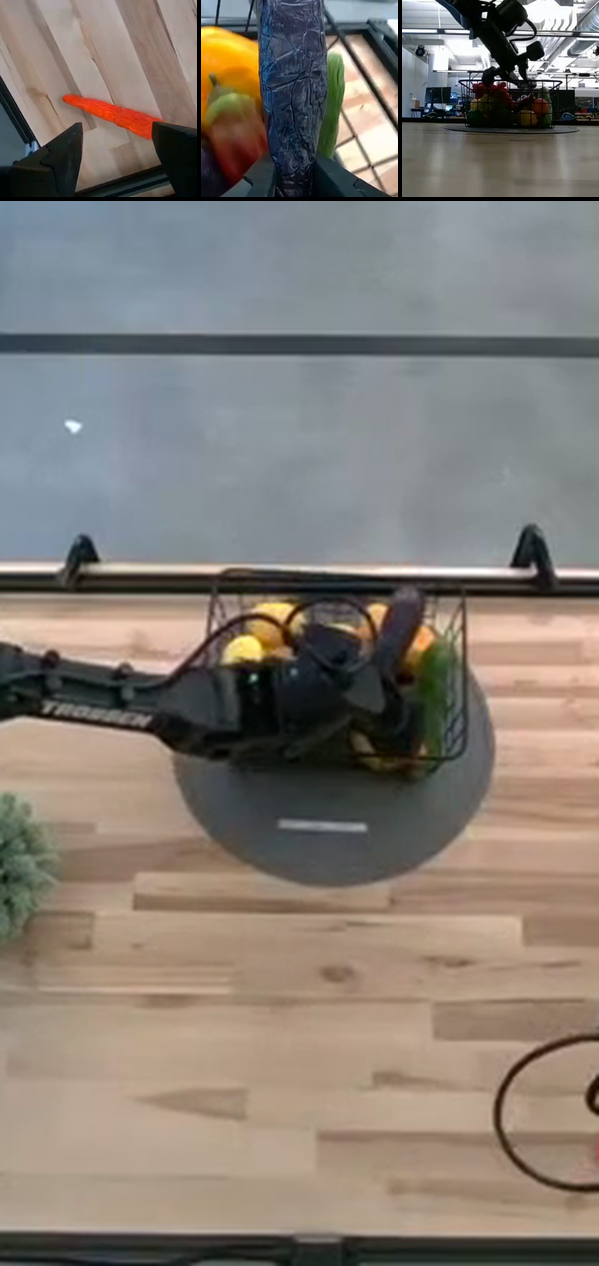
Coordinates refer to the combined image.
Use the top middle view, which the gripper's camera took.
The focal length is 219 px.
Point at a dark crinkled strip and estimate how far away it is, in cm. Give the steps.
Position in the image: (292, 88)
Endpoints: (266, 122), (322, 119)
Span in pixels = sqrt((322 - 266)^2 + (122 - 119)^2) = 56 px
Physical span ≈ 2.3 cm
Distance from the camera = focal length * physical span / span in pixels = 219 * 2.3 / 56 = 9.0 cm
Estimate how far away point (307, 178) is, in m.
0.088
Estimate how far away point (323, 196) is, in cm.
8.4
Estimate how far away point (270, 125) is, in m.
0.088
